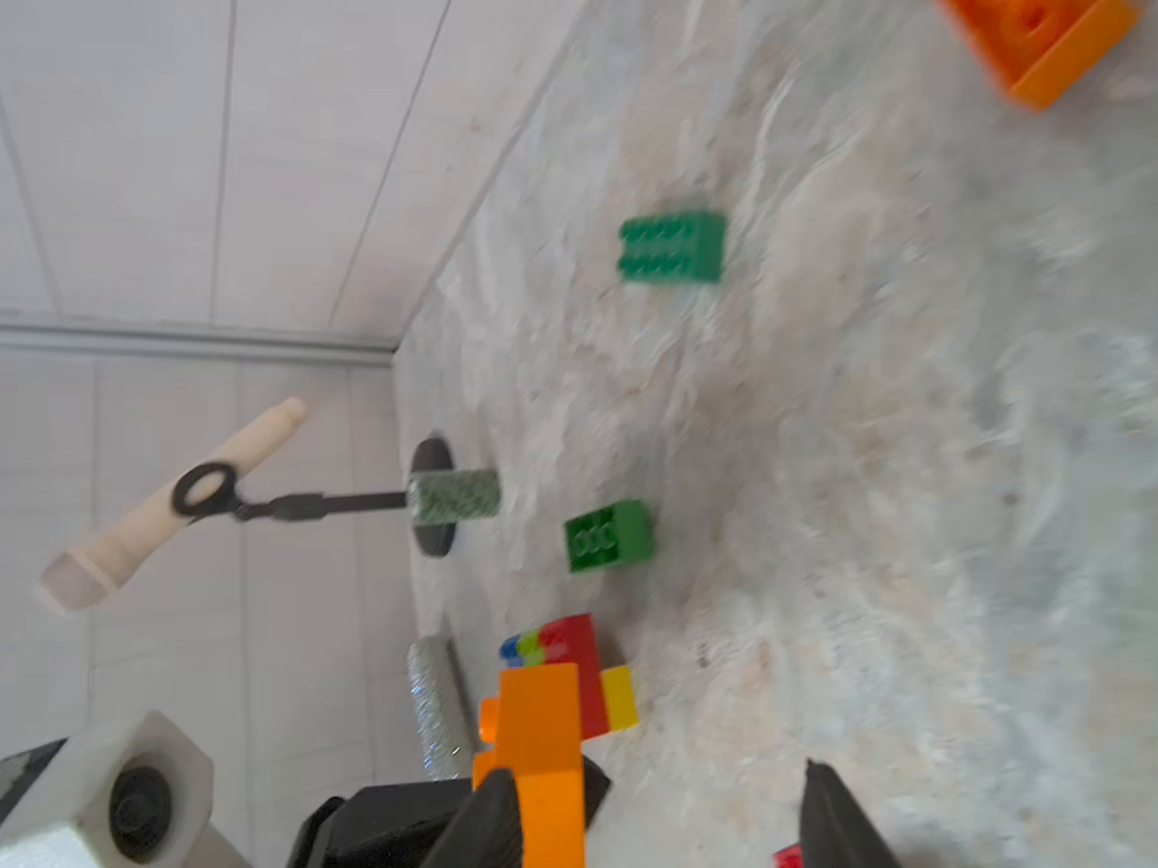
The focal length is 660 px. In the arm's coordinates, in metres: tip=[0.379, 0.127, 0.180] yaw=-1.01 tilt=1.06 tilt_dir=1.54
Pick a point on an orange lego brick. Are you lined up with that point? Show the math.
Orange lego brick: at (1037, 6)
Where the gripper would land if lowered vertically: (1140, 628)
Offset right in the image ≈ -0.015 m
Offset up in the image ≈ 0.169 m
Image right, in the arm's axes = (cos(yaw), sin(yaw)) = (cos(-1.01), sin(-1.01)) = (0.532, -0.847)
Image up, in the arm's axes = (-sin(yaw), cos(yaw)) = (0.847, 0.532)
Move = offset right · image right + offset up · image up = -0.015 · (0.532, -0.847) + 0.169 · (0.847, 0.532) = (0.135, 0.103) m
Target = tip + move = (0.379, 0.127) + (0.135, 0.103) = (0.514, 0.230) m
Distance to move = √(0.135² + 0.103²) = 0.170 m
Lined up (within 0.02 m)? 0.170 ≥ 0.02, so no
